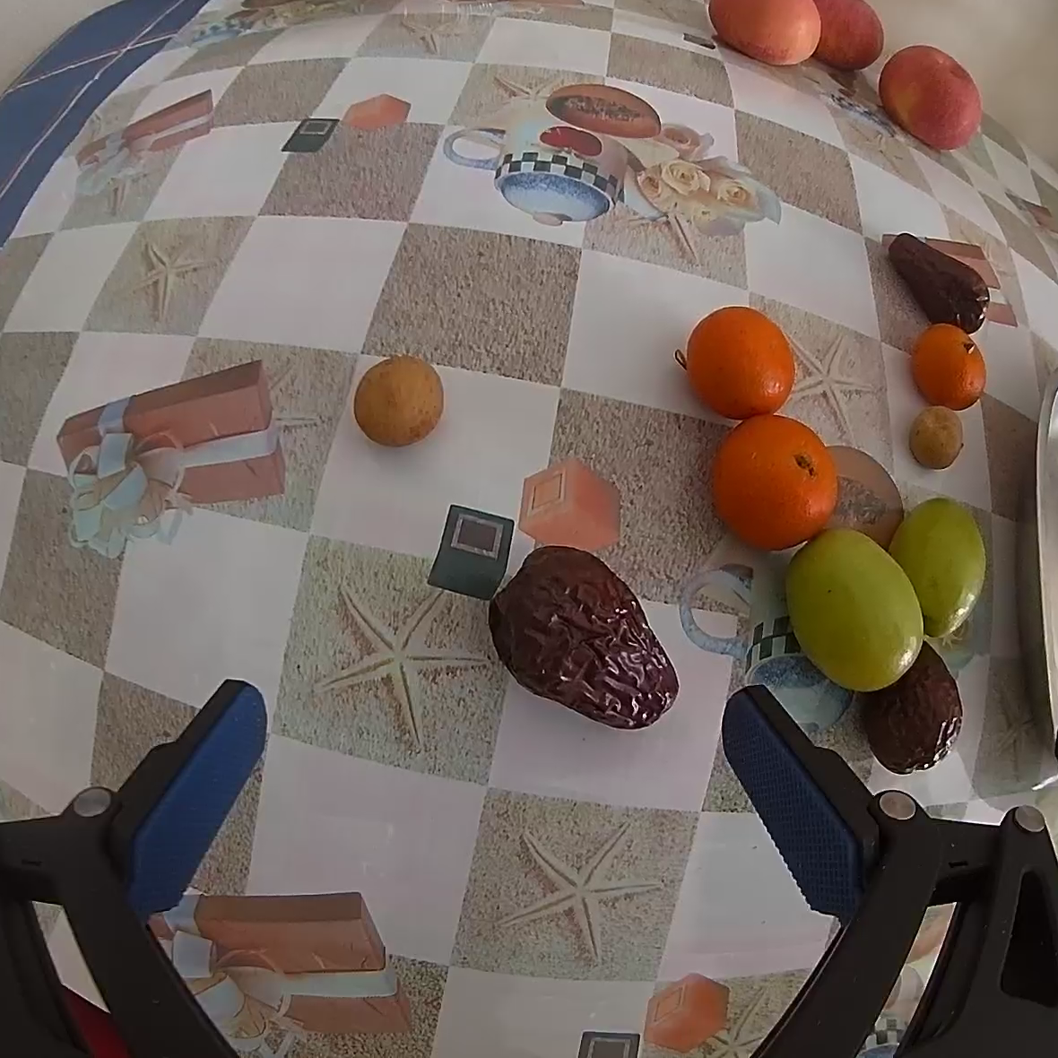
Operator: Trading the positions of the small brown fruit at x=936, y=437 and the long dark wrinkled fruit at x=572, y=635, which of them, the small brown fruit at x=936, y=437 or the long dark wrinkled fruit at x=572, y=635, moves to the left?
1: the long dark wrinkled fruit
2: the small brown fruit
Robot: 2
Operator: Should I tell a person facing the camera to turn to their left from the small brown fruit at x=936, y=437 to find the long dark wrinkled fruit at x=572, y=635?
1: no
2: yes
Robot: 1
